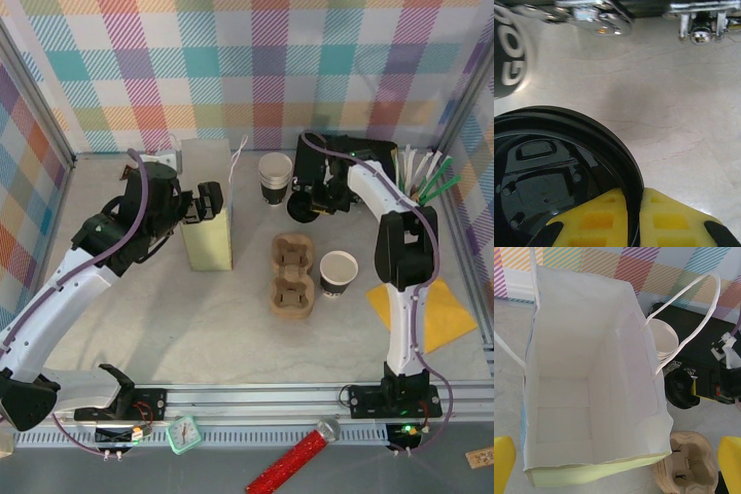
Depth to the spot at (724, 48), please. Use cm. ~11.5 centimetres
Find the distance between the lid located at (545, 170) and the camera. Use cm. ~10.4 centimetres
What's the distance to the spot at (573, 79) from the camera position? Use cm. ~15.4 centimetres
